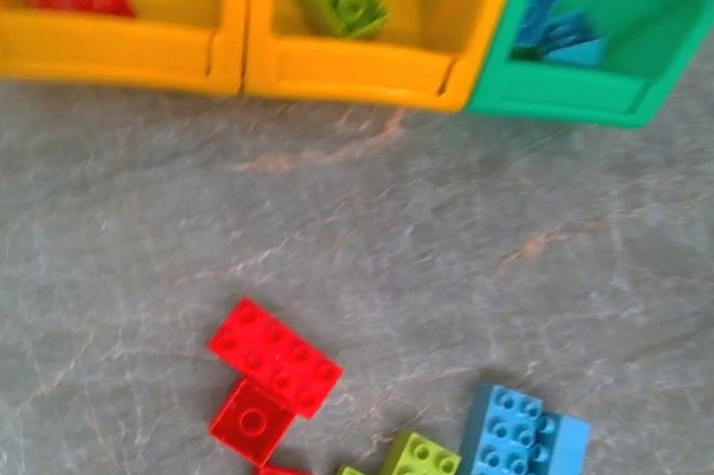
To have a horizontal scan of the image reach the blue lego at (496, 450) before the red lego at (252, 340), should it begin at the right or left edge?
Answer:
Right
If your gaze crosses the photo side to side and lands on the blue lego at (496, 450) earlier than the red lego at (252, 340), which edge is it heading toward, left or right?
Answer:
Left
